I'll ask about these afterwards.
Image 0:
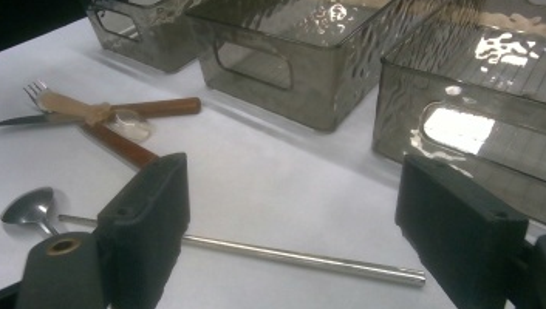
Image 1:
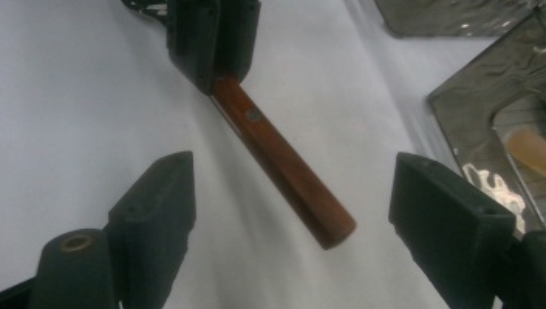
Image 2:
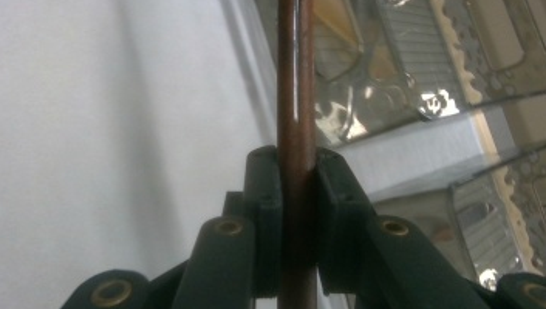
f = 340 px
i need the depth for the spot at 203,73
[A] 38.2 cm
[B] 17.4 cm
[B]
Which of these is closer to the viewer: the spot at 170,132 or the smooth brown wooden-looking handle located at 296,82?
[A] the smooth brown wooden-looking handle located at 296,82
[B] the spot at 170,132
[A]
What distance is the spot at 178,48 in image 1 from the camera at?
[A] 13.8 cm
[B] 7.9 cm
[A]
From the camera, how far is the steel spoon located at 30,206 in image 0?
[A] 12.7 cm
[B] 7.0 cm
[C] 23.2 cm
[C]
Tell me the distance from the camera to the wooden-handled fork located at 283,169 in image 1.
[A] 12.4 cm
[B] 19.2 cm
[A]
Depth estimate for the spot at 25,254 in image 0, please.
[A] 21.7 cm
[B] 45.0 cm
[A]
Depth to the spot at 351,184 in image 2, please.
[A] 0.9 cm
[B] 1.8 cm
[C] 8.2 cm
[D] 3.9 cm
[C]
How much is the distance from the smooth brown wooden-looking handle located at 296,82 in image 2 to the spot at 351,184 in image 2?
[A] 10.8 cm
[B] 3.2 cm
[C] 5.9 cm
[B]
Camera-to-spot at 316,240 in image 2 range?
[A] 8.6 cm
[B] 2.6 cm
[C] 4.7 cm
[A]
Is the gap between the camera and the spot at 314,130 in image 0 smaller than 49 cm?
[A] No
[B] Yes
[B]
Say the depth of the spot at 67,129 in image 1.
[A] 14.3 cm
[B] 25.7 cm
[A]
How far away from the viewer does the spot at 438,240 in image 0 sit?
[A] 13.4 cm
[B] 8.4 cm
[B]
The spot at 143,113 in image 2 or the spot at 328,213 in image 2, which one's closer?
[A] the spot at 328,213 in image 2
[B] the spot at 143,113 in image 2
[A]
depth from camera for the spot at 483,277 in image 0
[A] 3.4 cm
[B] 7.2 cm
[B]
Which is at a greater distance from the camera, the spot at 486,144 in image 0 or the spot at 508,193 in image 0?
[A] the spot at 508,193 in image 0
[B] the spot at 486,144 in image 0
[B]
